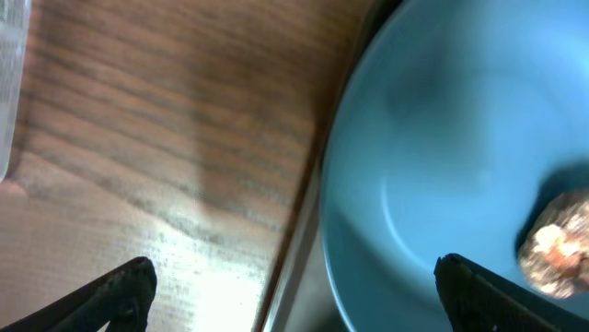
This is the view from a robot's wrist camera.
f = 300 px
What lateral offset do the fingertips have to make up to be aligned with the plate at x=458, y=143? Right: 9 centimeters.
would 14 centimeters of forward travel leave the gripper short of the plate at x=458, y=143 No.
